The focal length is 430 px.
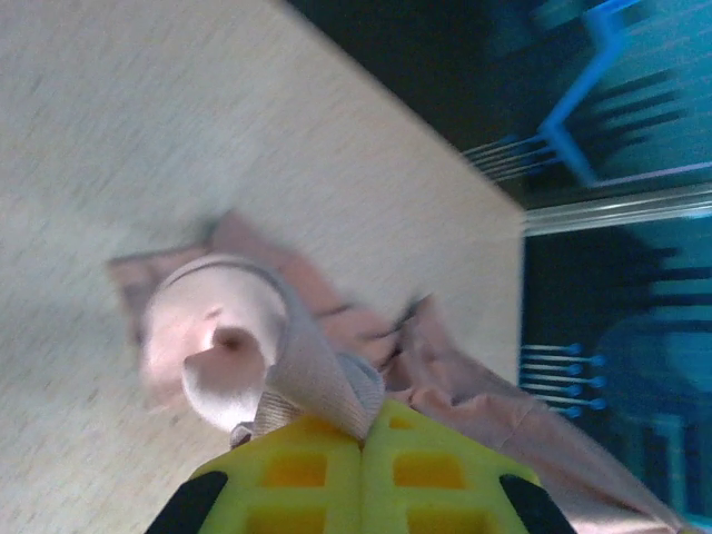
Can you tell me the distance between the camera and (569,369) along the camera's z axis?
2.547 feet

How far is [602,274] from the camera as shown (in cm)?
78.2

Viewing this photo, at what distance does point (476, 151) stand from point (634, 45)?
261 millimetres

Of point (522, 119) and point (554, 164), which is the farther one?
point (554, 164)

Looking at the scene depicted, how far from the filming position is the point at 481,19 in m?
0.45

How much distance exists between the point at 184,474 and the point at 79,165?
0.25 metres

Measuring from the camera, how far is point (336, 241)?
0.49 meters

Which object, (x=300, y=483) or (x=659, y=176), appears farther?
(x=659, y=176)

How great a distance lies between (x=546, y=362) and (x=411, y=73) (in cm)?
57.7

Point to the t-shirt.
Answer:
(299, 345)

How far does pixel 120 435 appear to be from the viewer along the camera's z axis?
309mm

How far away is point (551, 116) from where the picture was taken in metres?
0.58

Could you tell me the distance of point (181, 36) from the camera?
0.37m

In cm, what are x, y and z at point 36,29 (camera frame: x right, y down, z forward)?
(-21.8, -16.1, 29.2)

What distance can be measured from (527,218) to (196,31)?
71.0 cm

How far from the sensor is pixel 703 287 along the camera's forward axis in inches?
26.62

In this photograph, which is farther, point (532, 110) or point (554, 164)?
point (554, 164)

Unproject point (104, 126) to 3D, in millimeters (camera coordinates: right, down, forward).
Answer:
(-187, -104, 318)
